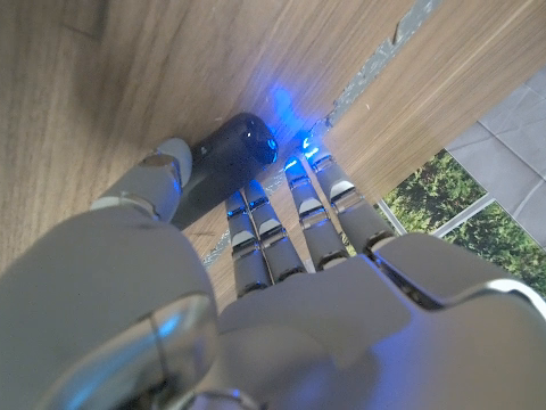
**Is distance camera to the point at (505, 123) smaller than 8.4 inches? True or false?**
False

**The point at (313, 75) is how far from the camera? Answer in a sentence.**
The z-distance from the camera to the point at (313, 75) is 14.2 centimeters.

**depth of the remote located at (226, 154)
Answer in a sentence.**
In camera coordinates, the remote located at (226, 154) has a depth of 13.8 centimeters.

